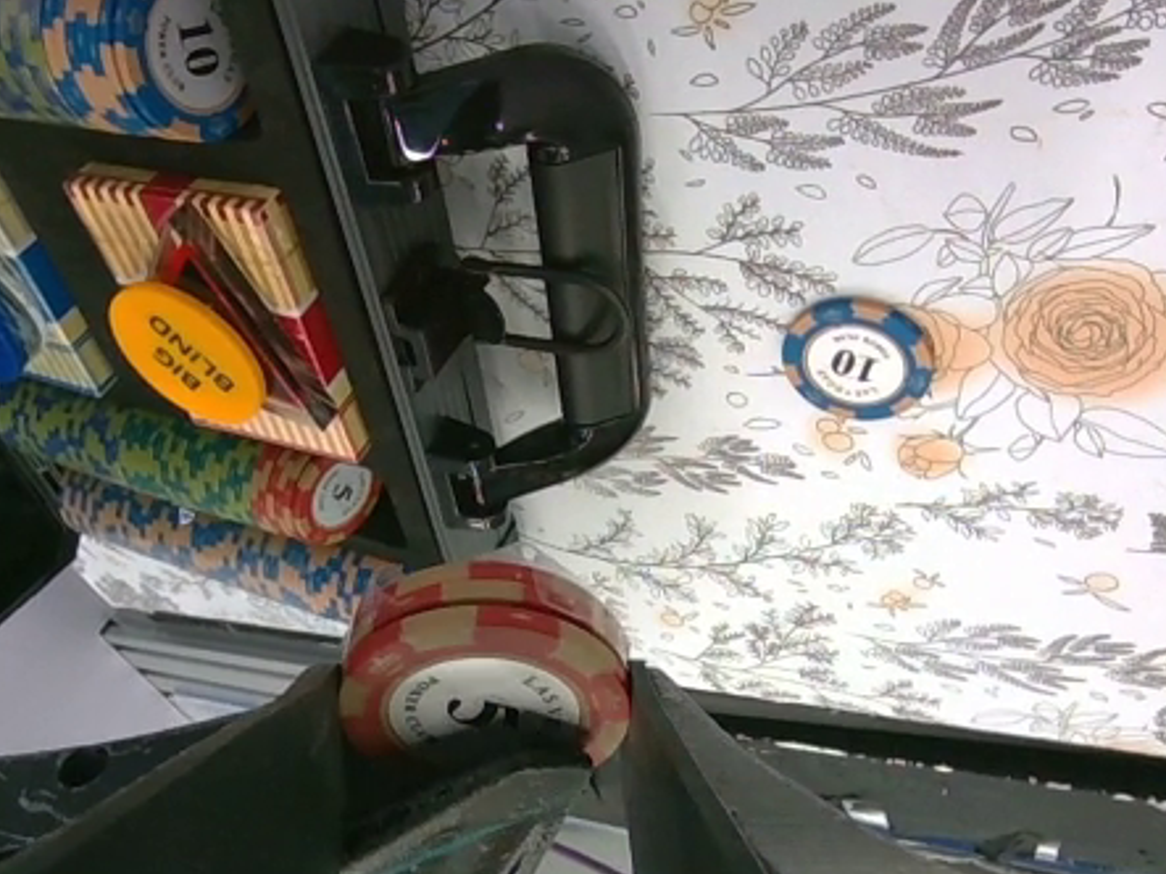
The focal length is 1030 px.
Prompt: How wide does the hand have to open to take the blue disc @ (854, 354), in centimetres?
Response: Best guess: 4.0 centimetres.

